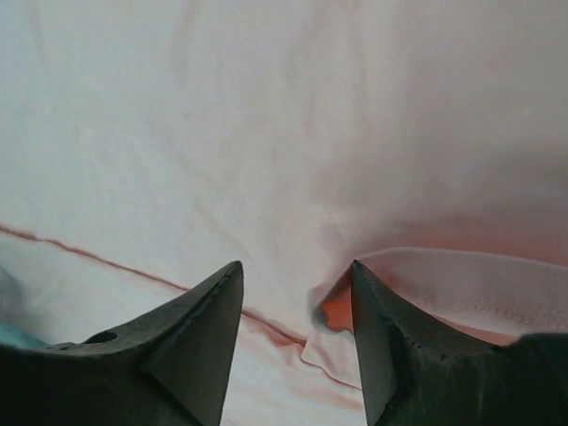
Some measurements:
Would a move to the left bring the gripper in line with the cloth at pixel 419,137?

no

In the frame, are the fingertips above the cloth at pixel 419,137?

No.

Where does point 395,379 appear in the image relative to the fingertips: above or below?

Below.

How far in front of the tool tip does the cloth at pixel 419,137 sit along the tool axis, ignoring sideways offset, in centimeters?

4.0 cm forward.

